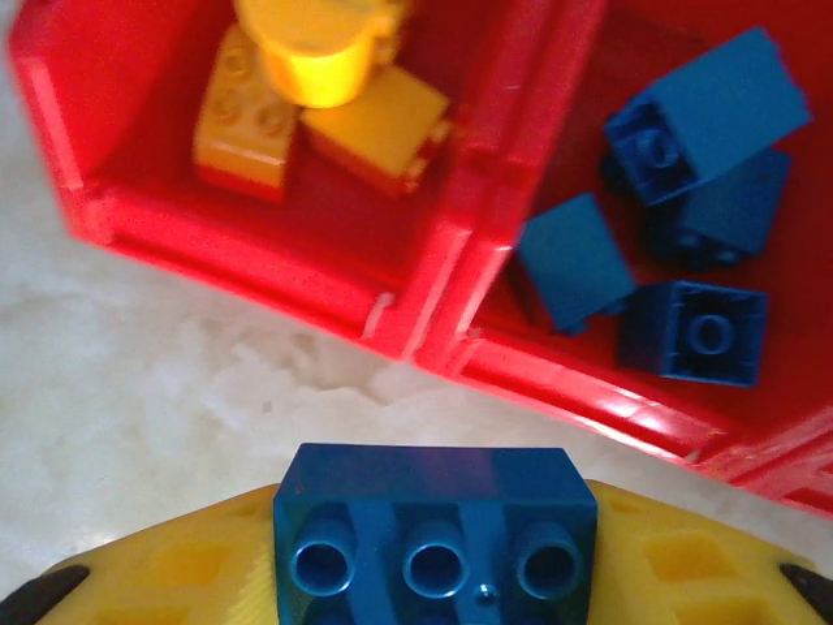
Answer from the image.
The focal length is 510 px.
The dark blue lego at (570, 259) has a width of 3 centimetres.
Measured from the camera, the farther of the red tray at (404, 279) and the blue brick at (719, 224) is the blue brick.
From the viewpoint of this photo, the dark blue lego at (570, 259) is 17 centimetres away.
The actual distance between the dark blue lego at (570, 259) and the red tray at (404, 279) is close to 6 centimetres.
